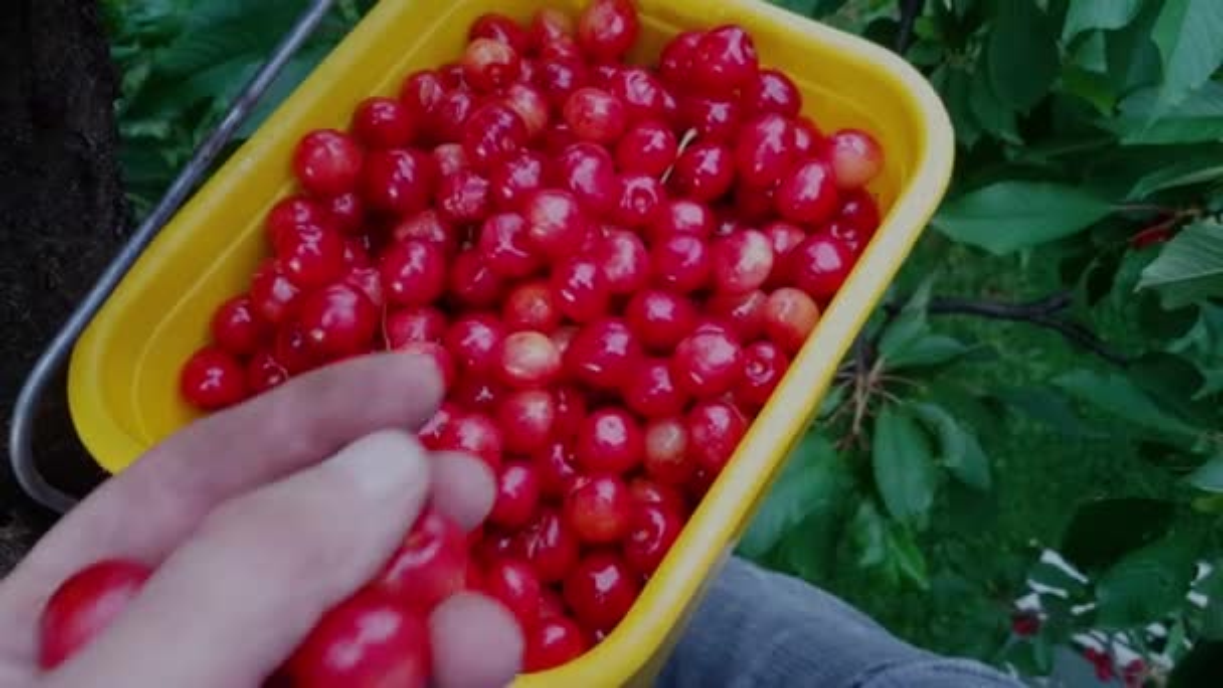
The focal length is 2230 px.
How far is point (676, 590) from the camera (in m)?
0.455
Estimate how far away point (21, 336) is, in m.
0.479
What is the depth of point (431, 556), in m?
0.391
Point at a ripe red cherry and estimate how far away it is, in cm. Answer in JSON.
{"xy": [87, 606], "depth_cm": 36.3}
